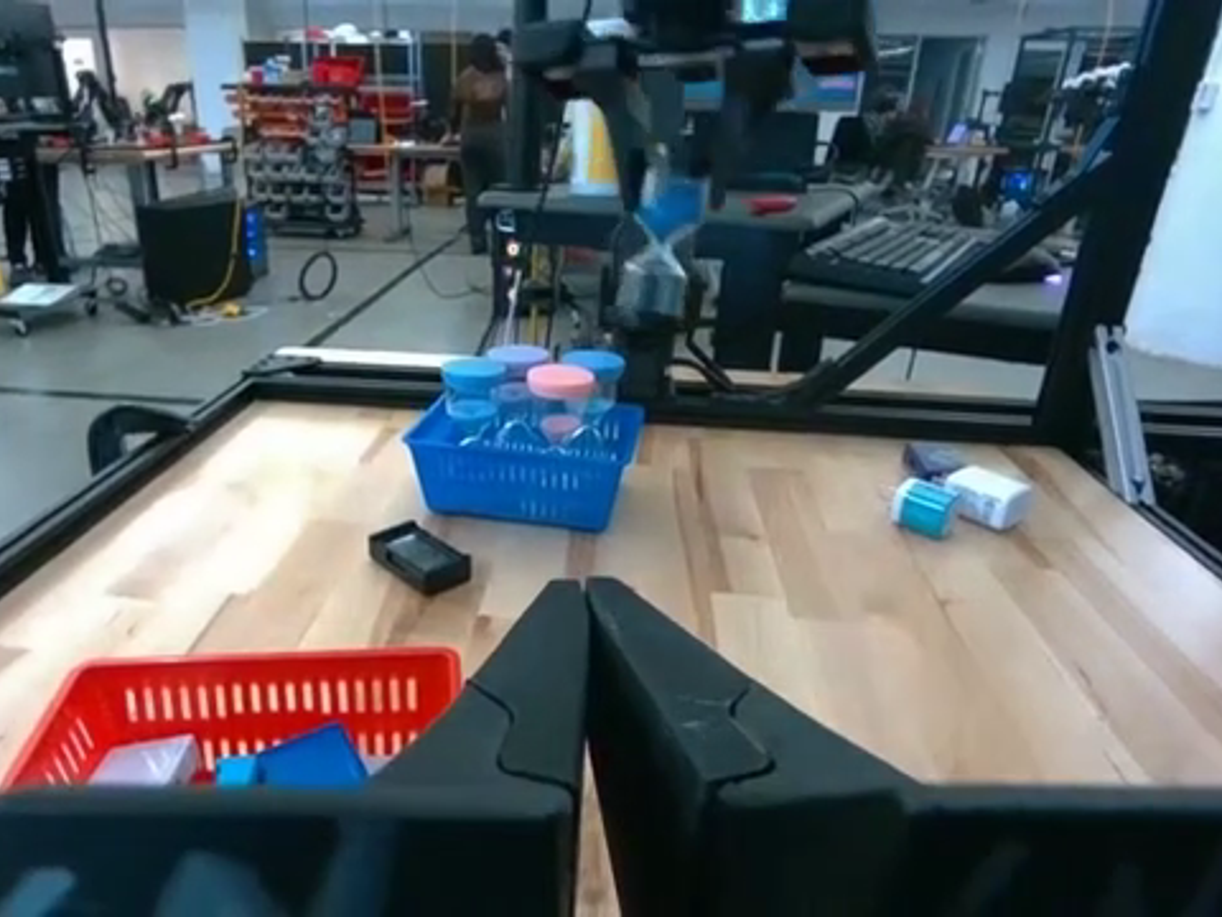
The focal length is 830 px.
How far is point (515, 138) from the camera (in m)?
1.169
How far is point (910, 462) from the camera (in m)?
0.654
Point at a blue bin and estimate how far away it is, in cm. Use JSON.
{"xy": [520, 485], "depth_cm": 54.6}
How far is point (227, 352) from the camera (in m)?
3.720
